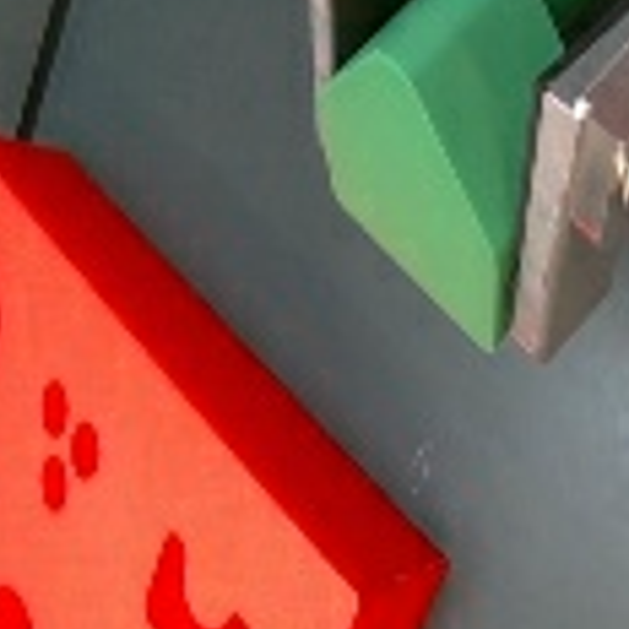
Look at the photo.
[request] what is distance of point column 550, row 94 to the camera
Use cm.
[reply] About 10.9 centimeters.
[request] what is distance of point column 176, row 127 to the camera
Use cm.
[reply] About 34.8 centimeters.
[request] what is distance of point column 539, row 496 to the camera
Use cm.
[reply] About 24.8 centimeters.
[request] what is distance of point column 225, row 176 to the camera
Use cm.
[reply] About 33.0 centimeters.
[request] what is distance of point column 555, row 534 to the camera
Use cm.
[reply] About 24.5 centimeters.
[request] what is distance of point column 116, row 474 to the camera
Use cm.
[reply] About 29.0 centimeters.
